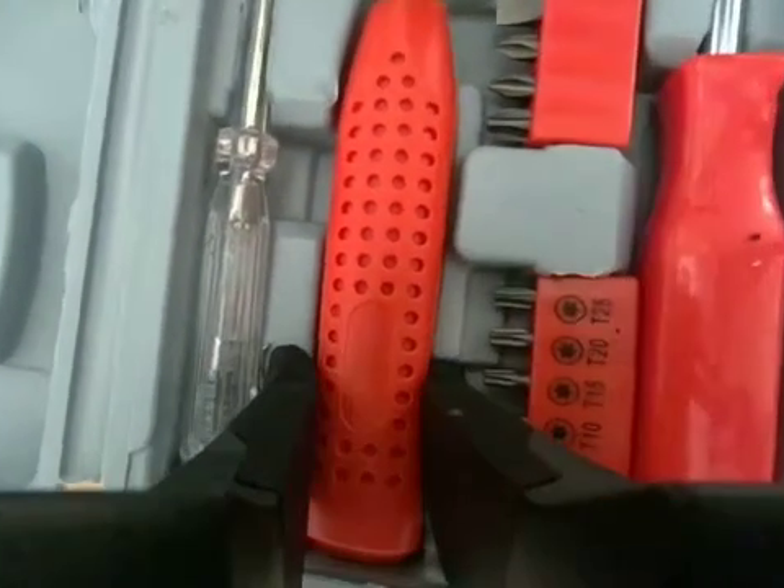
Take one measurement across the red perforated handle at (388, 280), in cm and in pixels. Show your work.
True size: about 2.1 cm
Edges: (321, 274), (440, 285)
Size in the image = sqrt((440 - 321)^2 + (285 - 274)^2) = 120 px
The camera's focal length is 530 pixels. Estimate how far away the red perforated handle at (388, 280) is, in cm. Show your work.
Distance = focal length * true size / size in the image = 530 * 2.1 / 120 = 9.3 cm
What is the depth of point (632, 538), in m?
0.04
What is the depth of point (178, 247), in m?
0.10
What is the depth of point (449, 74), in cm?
9.3
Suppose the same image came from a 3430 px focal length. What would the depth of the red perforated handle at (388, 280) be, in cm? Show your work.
Distance = focal length * true size / size in the image = 3430 * 2.1 / 120 = 60.0 cm
